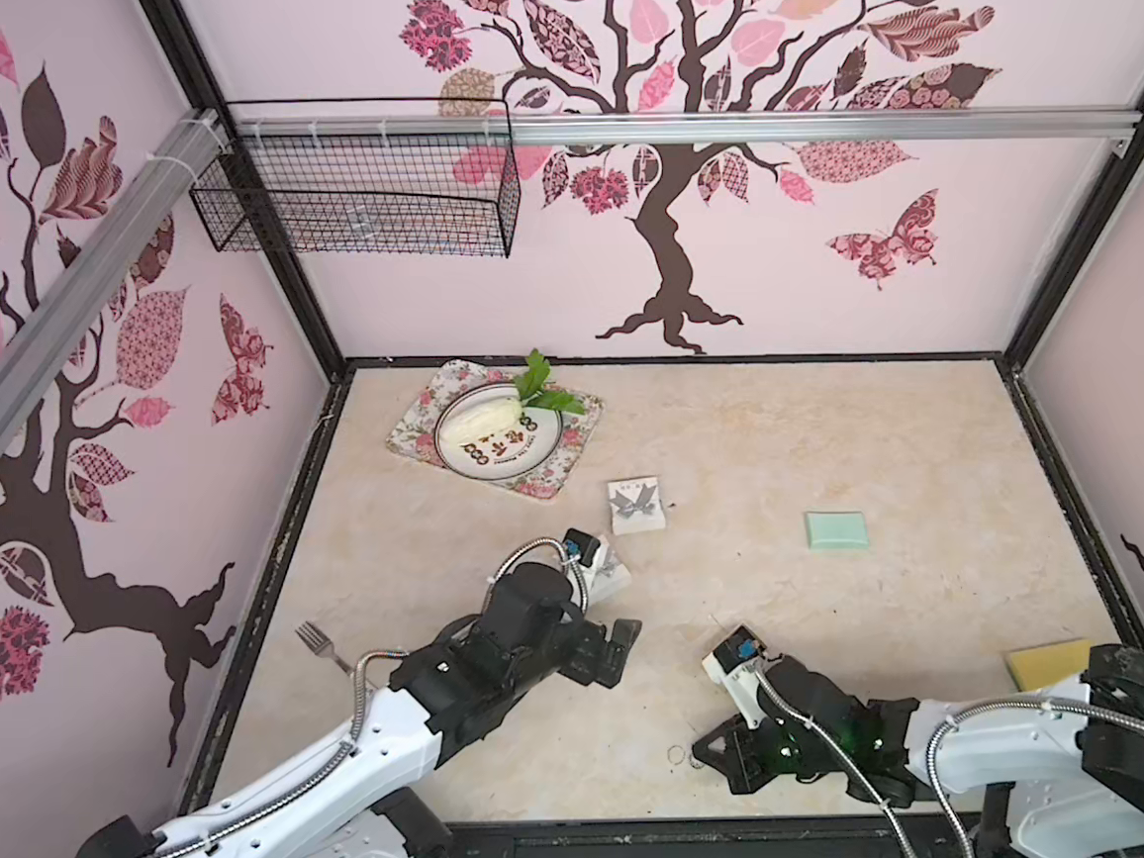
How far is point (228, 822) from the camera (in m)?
0.45
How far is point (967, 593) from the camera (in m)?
0.96
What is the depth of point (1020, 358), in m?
1.25
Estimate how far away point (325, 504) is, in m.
1.05
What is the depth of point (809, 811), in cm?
79.2
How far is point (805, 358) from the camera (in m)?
1.22
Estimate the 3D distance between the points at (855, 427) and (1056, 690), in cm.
65.7
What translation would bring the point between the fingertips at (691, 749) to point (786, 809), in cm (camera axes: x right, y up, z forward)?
10.4, -5.5, -2.3
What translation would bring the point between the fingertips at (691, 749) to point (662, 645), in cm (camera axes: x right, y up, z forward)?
-3.1, 8.9, 9.6
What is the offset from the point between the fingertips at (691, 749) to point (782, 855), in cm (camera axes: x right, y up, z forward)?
9.6, -9.4, -4.5
